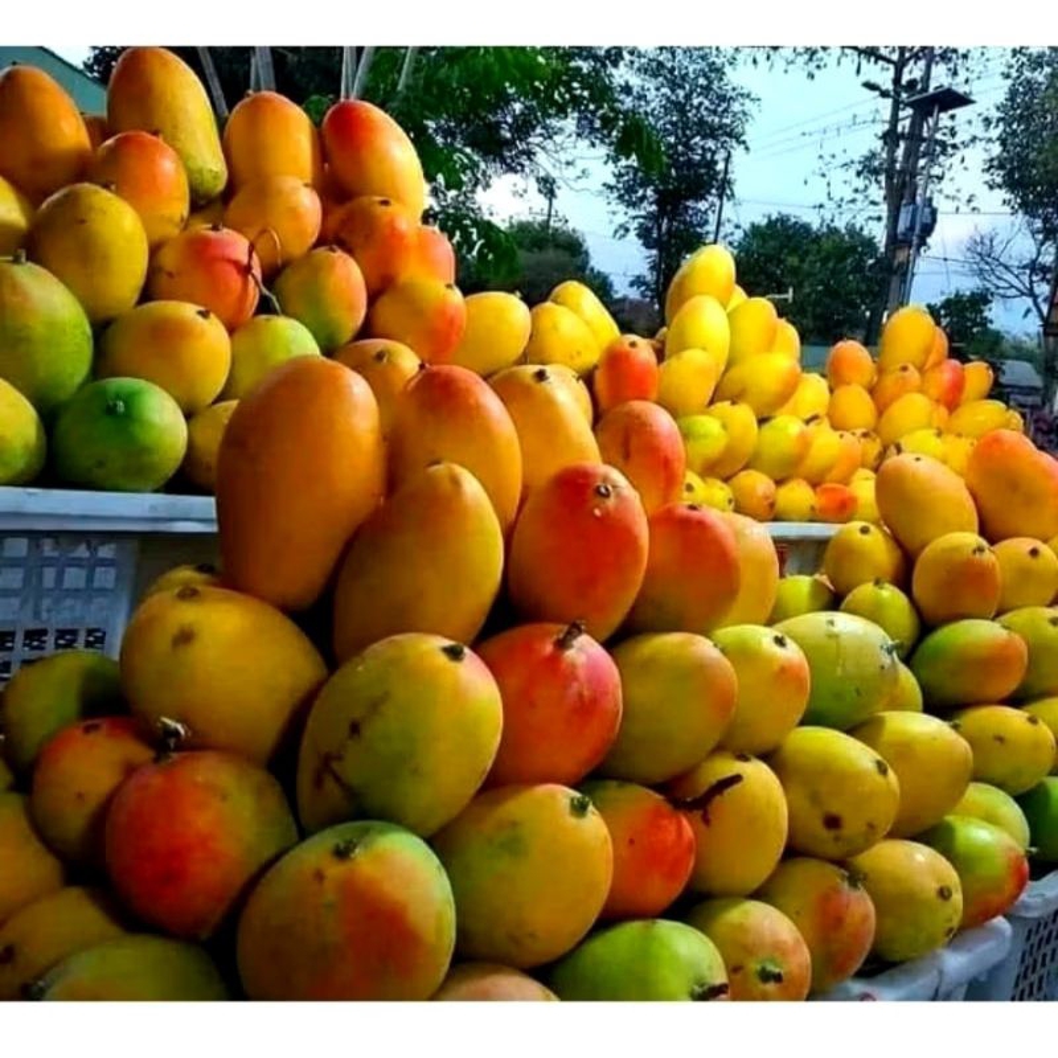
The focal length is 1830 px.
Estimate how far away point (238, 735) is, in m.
0.906
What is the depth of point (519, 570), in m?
0.959
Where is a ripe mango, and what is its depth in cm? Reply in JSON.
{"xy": [216, 667], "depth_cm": 89.9}
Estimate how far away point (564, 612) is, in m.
0.953
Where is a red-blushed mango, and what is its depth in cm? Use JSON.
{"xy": [304, 464], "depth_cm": 93.0}
